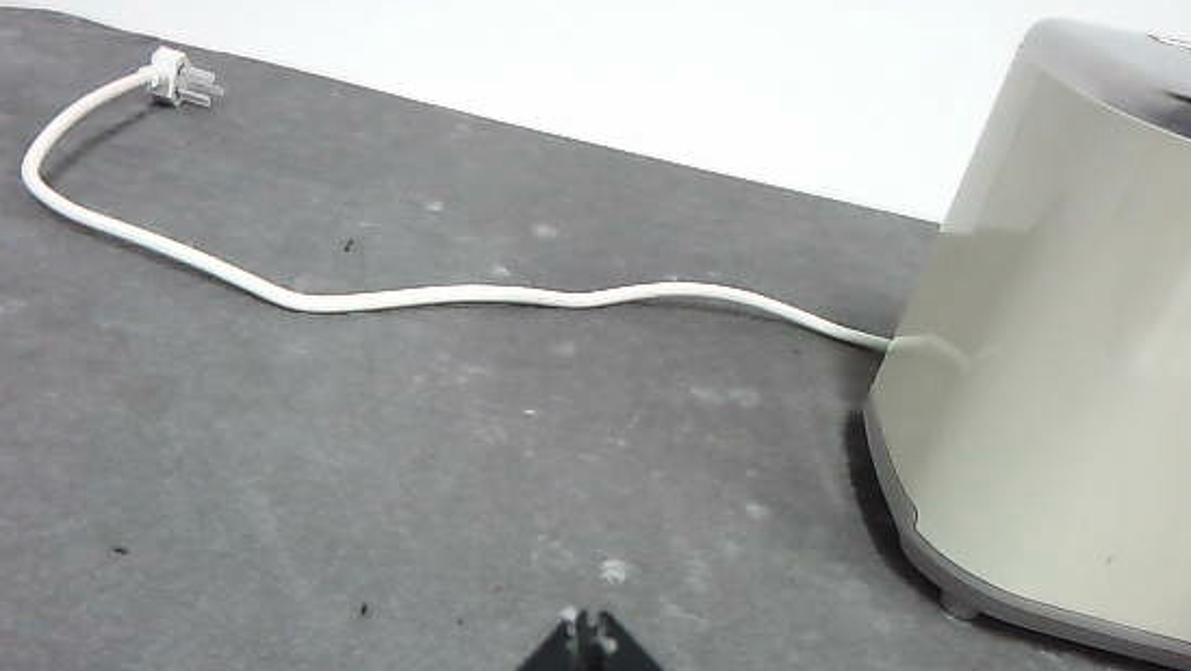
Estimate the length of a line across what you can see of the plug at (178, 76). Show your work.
Physical size: about 3.7 cm
Edges: (155, 76), (213, 76)
Size in pixels = 213 - 155 = 58 px
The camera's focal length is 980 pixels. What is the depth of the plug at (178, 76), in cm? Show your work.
Distance from the camera = focal length * physical size / size in pixels = 980 * 3.7 / 58 = 62.5 cm
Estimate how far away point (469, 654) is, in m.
0.29
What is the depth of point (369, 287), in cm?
46.6
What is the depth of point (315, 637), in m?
0.28
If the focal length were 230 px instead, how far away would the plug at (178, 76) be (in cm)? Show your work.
Distance from the camera = focal length * physical size / size in pixels = 230 * 3.7 / 58 = 14.7 cm
